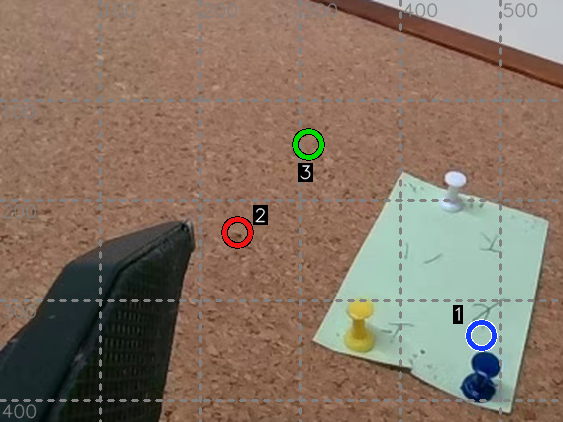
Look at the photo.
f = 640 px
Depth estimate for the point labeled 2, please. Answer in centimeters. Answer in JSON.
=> {"value_cm": 19.1}
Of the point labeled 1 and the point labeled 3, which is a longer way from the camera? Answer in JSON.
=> {"value": "point labeled 3"}
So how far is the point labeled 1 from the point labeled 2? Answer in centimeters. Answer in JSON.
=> {"value_cm": 7.6}
